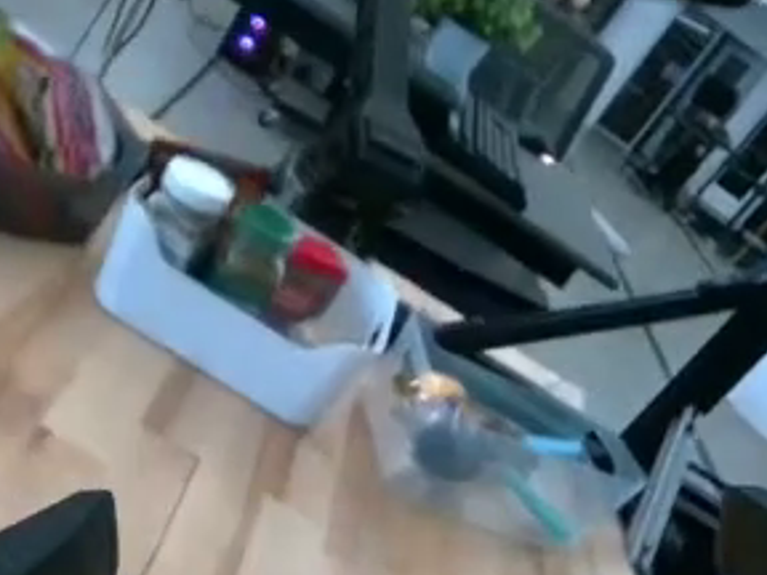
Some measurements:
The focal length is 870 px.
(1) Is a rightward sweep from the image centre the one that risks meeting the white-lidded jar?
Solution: no
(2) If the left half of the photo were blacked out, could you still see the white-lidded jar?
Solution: no
